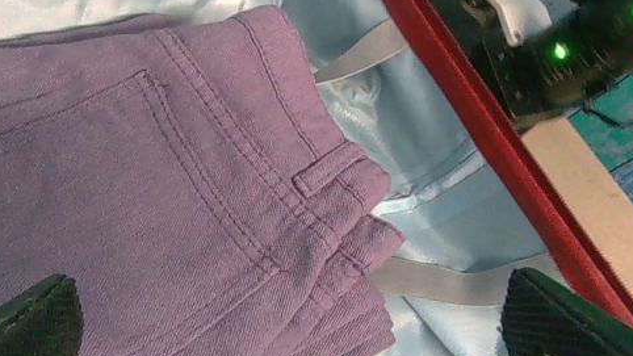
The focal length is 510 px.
the purple garment at [171, 167] lateral displacement (millimeters; use signs: + is left)	60
the purple garment at [171, 167] distance along gripper axis (millimeters)	148
